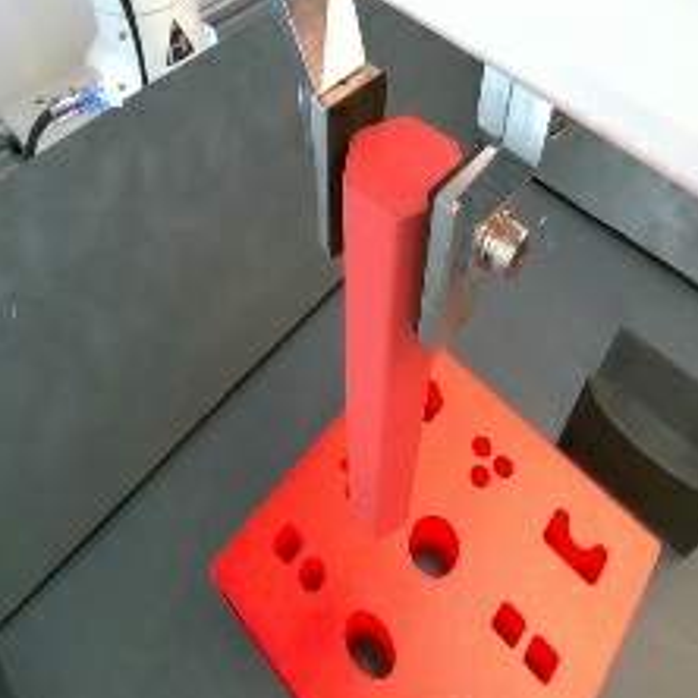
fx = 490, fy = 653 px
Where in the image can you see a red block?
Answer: [444, 595]
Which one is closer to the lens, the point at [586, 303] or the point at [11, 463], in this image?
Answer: the point at [11, 463]
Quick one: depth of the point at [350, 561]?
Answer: 34.1 cm
